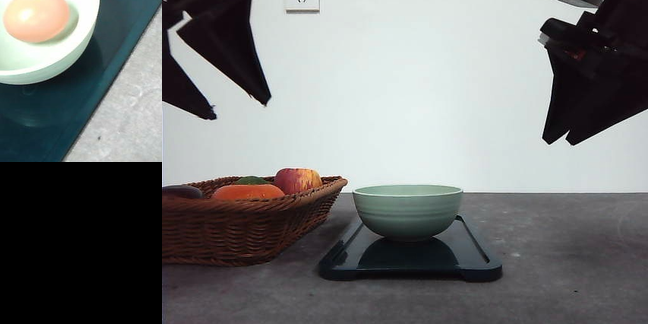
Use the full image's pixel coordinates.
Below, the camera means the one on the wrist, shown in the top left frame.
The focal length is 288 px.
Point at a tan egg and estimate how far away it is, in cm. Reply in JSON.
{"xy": [36, 15], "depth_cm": 24.6}
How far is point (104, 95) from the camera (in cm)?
26.6
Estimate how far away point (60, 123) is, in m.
0.26
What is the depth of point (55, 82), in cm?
26.9
